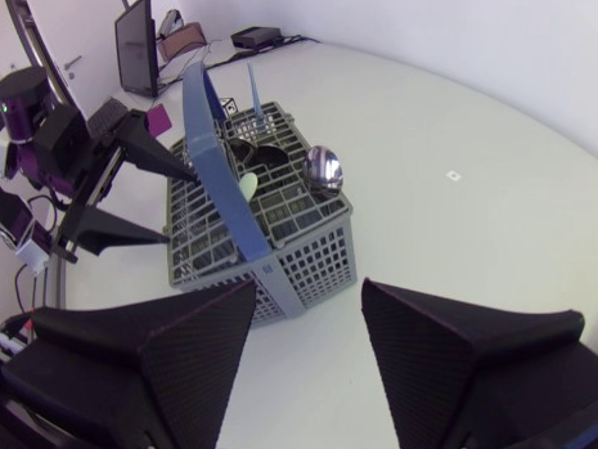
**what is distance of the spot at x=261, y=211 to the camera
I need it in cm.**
22.8 centimetres

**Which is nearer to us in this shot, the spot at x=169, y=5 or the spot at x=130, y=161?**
The spot at x=130, y=161

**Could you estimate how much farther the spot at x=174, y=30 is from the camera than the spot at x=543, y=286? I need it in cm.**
86.6 centimetres

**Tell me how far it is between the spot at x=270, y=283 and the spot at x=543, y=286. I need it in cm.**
28.8 centimetres

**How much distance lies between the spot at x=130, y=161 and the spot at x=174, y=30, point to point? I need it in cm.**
129.1 centimetres

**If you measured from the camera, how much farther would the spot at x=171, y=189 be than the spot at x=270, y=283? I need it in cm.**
4.4 centimetres

